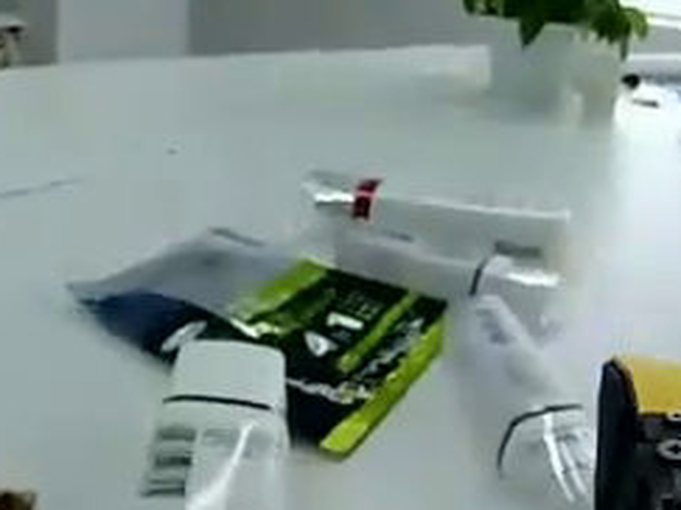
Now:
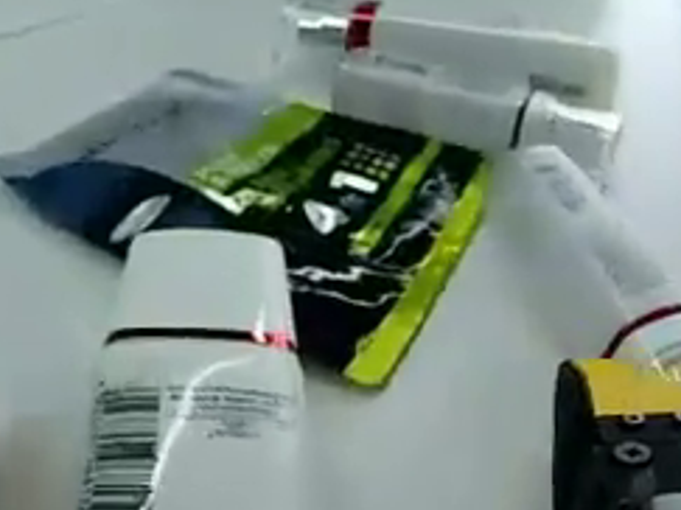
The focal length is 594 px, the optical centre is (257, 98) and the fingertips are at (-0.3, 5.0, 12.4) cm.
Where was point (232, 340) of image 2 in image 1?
[244, 404]
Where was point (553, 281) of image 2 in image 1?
[475, 389]
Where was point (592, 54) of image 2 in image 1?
[550, 224]
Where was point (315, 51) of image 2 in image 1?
[326, 221]
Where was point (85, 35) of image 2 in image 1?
[139, 190]
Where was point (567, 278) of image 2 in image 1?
[484, 388]
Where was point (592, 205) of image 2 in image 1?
[514, 340]
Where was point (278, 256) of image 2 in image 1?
[282, 361]
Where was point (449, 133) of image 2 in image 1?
[423, 287]
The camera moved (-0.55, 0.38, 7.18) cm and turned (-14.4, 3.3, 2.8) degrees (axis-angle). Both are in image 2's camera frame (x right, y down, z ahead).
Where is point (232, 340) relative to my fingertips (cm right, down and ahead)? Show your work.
In image 1: (244, 404)
Lens distortion: too large to triangulate
Depth by eye ≈ 10.5 cm
Right of the camera ≈ -0.5 cm
Down from the camera ≈ 4.5 cm
Offset = (right, down, depth) - fingertips = (-0.5, 4.5, 10.5) - (-0.3, 5.0, 12.4) = (-0.2, -0.5, -1.9) cm
Between the fingers? yes
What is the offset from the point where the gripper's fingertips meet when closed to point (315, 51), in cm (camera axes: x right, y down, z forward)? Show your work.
In image 1: (326, 221)
Lens distortion: too large to triangulate
Depth by eye ≈ 28.3 cm
Right of the camera = (x - centre x) · depth / focal length = (315 - 257) · 28.3 / 594 = 2.8 cm
Down from the camera = (y - centre y) · depth / focal length = (51 - 98) · 28.3 / 594 = -2.2 cm
Offset = (right, down, depth) - fingertips = (2.8, -2.2, 28.3) - (-0.3, 5.0, 12.4) = (3.1, -7.2, 15.9) cm
Between the fingers? no
